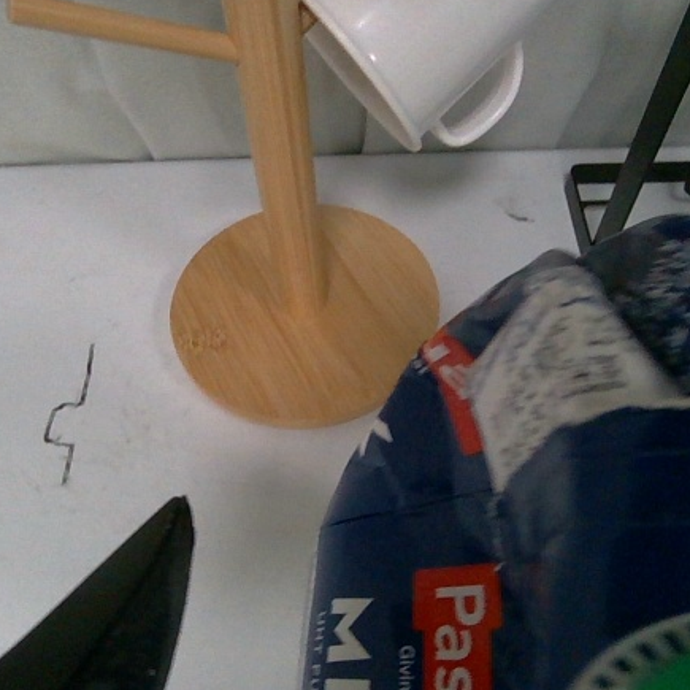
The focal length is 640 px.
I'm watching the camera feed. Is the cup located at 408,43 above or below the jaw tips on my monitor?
In the photo, the cup located at 408,43 is above the jaw tips.
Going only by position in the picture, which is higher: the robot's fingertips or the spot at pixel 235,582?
In the picture, the robot's fingertips appear higher than the spot at pixel 235,582.
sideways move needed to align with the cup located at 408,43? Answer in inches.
That's 0.6 inches to the right.
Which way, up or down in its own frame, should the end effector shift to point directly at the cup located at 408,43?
Go up.
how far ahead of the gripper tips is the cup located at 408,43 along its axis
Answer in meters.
Around 0.125 meters forward.
